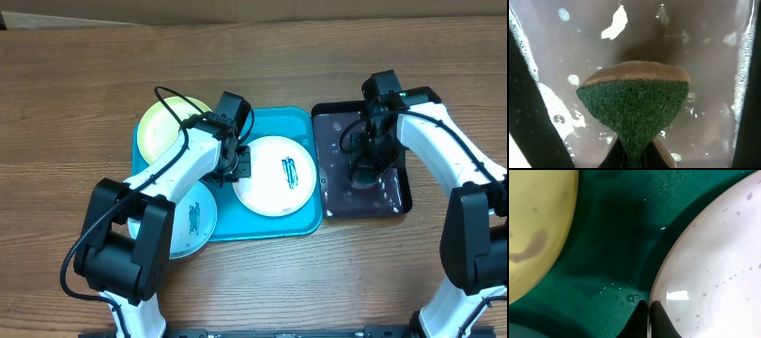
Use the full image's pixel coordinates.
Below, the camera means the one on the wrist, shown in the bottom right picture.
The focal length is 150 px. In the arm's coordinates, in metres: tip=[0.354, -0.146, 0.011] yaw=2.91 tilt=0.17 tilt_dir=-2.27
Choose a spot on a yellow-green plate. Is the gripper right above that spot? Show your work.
Yellow-green plate: pixel (527, 231)
Going straight down, the gripper lands at: (646, 295)
Error right in the image ≈ -0.068 m
Error up in the image ≈ 0.048 m
Image right, in the arm's axes = (cos(yaw), sin(yaw)) = (cos(2.91), sin(2.91)) = (-0.973, 0.230)
Image up, in the arm's axes = (-sin(yaw), cos(yaw)) = (-0.230, -0.973)
Move = error right × image right + error up × image up = -0.068 × (-0.973, 0.230) + 0.048 × (-0.230, -0.973) = (0.055, -0.062) m
Goal = tip + move = (0.354, -0.146) + (0.055, -0.062) = (0.409, -0.208) m
Length of the move = √(0.055² + (-0.062)²) = 0.083 m
Lined up (within 0.02 m)? 0.083 ≥ 0.02, so no
